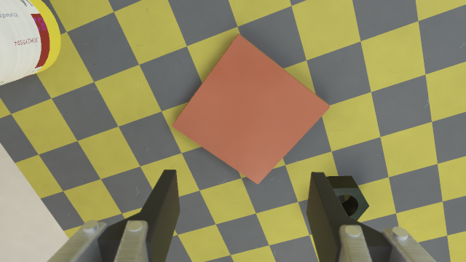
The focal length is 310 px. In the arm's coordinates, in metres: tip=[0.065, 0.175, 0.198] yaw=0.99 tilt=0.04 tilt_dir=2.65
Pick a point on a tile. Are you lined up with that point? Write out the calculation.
Tile: at (250, 110)
Where the gripper would land: (244, 109)
Offset right in the image ≈ 0.006 m
Offset up in the image ≈ -0.001 m
Image right, in the arm's axes = (cos(yaw), sin(yaw)) = (cos(0.99), sin(0.99)) = (0.549, 0.836)
Image up, in the arm's axes = (-sin(yaw), cos(yaw)) = (-0.836, 0.549)
Move = offset right * image right + offset up * image up = 0.006 * (0.549, 0.836) + (-0.001) * (-0.836, 0.549) = (0.004, 0.004) m
New position = tip + move = (0.065, 0.175) + (0.004, 0.004) = (0.069, 0.179) m
Length of the move = sqrt(0.004^2 + 0.004^2) = 0.006 m
Lined up (within 0.02 m)? 0.006 < 0.02, so yes
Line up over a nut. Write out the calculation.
Nut: at (352, 189)
Where the gripper would land: (244, 109)
Offset right in the image ≈ 0.094 m
Offset up in the image ≈ -0.069 m
Image right, in the arm's axes = (cos(yaw), sin(yaw)) = (cos(0.99), sin(0.99)) = (0.549, 0.836)
Image up, in the arm's axes = (-sin(yaw), cos(yaw)) = (-0.836, 0.549)
Move = offset right * image right + offset up * image up = 0.094 * (0.549, 0.836) + (-0.069) * (-0.836, 0.549) = (0.109, 0.041) m
New position = tip + move = (0.065, 0.175) + (0.109, 0.041) = (0.174, 0.216) m
Length of the move = sqrt(0.109^2 + 0.041^2) = 0.116 m
Lined up before the move (within 0.02 m)? 0.116 >= 0.02, so no
